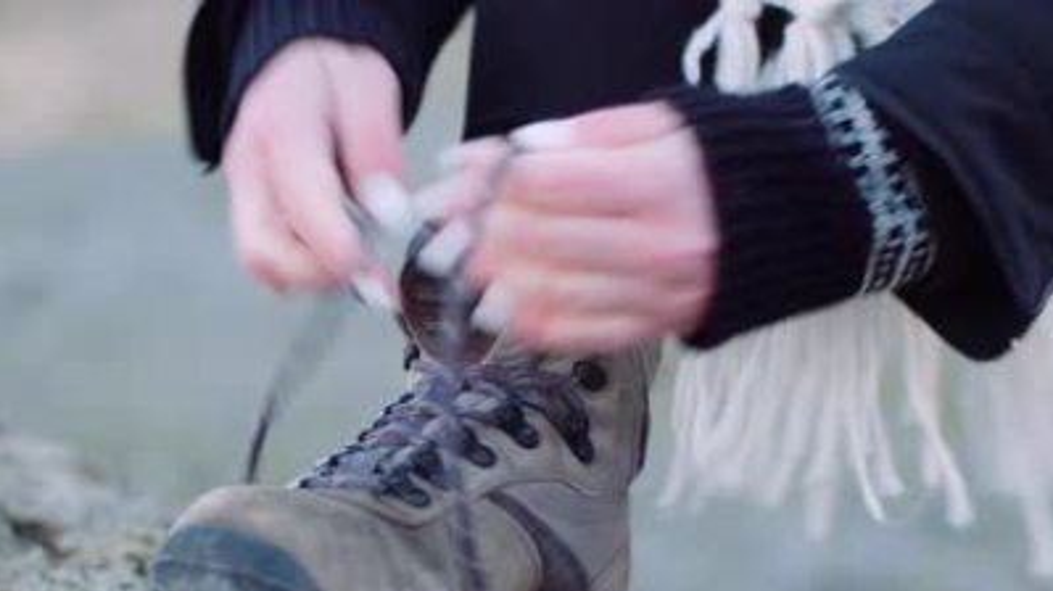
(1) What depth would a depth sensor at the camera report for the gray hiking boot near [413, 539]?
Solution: 1.78 m
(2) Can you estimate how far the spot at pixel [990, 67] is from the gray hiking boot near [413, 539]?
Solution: 0.36 m
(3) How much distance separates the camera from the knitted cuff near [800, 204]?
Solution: 1.66 m
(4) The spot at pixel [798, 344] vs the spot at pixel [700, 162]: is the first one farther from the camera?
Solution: Yes
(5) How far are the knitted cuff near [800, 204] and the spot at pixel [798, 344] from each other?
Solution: 0.43 m
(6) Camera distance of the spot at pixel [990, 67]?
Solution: 1.69 m
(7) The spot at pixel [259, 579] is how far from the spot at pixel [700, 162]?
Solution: 0.28 m
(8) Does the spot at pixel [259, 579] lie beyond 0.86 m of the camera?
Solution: Yes
